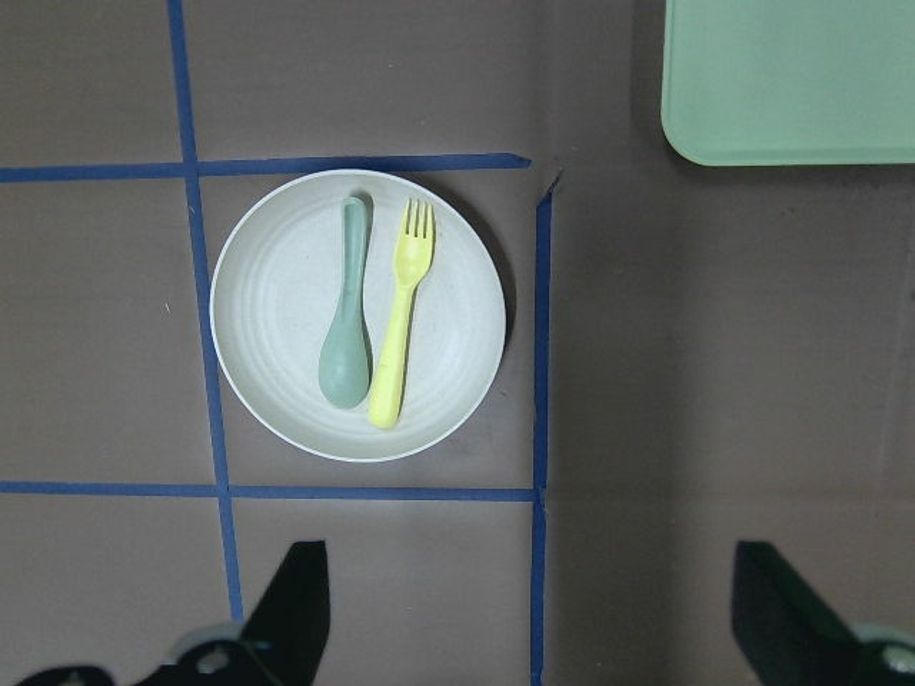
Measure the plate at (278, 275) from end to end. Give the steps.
Physical size ≈ 20.2 cm
Edges: (210, 315), (505, 315)
Size in the image = 505 - 210 = 295 px
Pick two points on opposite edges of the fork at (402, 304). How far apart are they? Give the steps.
Physical size ≈ 16.0 cm
Edges: (378, 426), (423, 201)
Size in the image = √((423 - 378)² + (426 - 201)²) = 229 px
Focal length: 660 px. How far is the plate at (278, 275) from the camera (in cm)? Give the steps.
Distance from the camera = focal length × physical size / size in the image = 660 × 20.2 / 295 = 45.2 cm
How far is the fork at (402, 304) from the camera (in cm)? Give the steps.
Distance from the camera = focal length × physical size / size in the image = 660 × 16.0 / 229 = 46.1 cm
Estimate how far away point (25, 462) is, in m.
0.513
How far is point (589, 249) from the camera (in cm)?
44.8
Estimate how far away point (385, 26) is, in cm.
42.7
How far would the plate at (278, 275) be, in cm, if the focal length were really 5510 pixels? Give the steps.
Distance from the camera = focal length × physical size / size in the image = 5510 × 20.2 / 295 = 377.3 cm
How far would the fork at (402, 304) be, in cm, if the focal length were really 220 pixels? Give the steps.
Distance from the camera = focal length × physical size / size in the image = 220 × 16.0 / 229 = 15.4 cm
